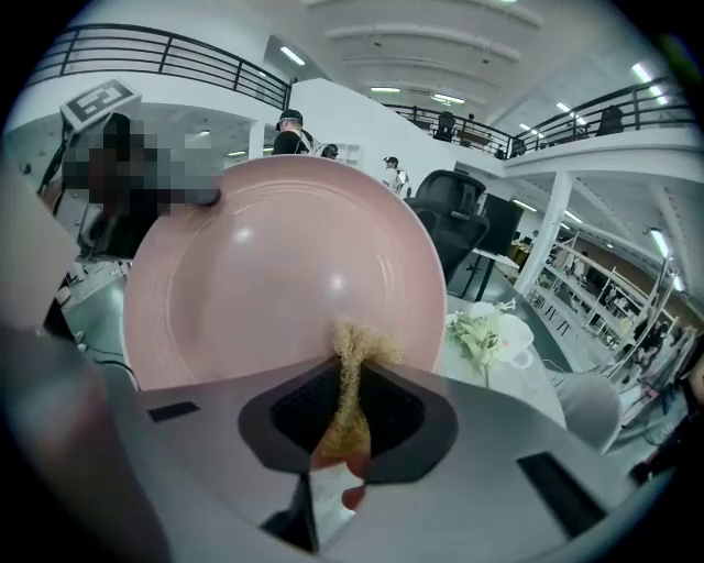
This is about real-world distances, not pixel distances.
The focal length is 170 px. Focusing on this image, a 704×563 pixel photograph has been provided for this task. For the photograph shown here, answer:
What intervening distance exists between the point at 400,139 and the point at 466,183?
3137 millimetres

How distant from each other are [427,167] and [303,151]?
2.85m

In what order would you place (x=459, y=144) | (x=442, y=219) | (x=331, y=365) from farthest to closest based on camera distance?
(x=459, y=144)
(x=442, y=219)
(x=331, y=365)

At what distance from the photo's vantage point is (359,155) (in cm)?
291.4

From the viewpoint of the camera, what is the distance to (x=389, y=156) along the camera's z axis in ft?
9.14

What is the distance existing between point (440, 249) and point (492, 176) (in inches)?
204.92

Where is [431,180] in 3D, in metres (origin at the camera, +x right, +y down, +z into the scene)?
(0.335, -0.399, 0.598)

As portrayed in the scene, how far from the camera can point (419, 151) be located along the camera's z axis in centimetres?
263.9

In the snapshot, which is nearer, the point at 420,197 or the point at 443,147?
the point at 420,197

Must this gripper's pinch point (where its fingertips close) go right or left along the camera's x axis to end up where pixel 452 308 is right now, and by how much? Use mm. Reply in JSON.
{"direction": "right", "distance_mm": 329}

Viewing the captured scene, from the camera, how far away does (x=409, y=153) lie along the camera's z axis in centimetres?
270.0

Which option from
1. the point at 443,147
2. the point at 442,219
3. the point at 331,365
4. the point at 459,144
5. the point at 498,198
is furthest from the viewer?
the point at 459,144

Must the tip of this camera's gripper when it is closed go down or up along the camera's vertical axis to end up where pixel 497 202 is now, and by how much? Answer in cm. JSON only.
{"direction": "up", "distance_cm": 64.6}

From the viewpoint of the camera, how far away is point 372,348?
3.95 inches

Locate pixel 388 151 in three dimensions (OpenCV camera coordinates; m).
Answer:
(0.729, -2.457, 2.759)

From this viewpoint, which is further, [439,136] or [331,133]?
[439,136]

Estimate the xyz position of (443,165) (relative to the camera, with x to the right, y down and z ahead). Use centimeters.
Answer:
(181.4, -218.1, 265.3)

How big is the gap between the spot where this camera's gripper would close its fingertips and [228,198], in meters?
0.18

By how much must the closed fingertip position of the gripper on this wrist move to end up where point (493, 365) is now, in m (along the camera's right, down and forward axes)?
(0.314, 0.142, 0.160)

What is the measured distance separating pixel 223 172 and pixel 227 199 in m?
0.03

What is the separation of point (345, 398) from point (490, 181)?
5.95 meters

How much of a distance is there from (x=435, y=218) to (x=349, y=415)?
72.7 cm

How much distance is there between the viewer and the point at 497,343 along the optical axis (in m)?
0.28

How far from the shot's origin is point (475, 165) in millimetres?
3315

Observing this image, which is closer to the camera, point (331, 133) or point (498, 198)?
point (498, 198)

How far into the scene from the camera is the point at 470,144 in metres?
3.24

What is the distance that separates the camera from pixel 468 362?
0.982ft
